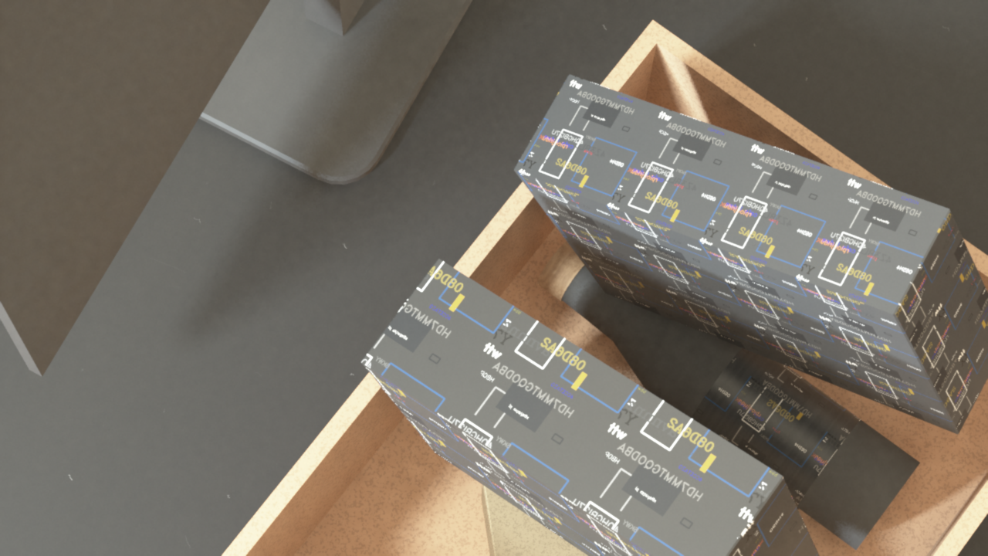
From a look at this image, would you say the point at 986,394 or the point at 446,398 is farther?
the point at 986,394

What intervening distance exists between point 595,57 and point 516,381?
334 millimetres

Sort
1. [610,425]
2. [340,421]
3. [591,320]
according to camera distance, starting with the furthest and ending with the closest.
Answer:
[591,320] > [340,421] > [610,425]

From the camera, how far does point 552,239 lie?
154.9cm

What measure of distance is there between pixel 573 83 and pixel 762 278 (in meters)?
0.15

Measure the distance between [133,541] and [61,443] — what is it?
0.232 ft

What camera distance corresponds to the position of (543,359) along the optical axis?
1310mm

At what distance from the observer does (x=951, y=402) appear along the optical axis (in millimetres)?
1357

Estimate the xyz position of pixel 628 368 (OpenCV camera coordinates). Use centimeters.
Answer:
(7.7, 5.2, 152.7)

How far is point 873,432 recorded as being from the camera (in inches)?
57.82

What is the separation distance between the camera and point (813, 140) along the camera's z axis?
56.87 inches

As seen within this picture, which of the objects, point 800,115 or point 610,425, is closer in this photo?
point 610,425

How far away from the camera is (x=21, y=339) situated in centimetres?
135.5

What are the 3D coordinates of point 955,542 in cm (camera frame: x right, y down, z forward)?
(23.8, 13.6, 138.1)

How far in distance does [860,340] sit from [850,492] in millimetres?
153

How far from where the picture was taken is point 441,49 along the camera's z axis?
1.58 metres

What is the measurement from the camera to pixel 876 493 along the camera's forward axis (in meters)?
1.45

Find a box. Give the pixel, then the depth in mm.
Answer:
(766,249), 1296 mm
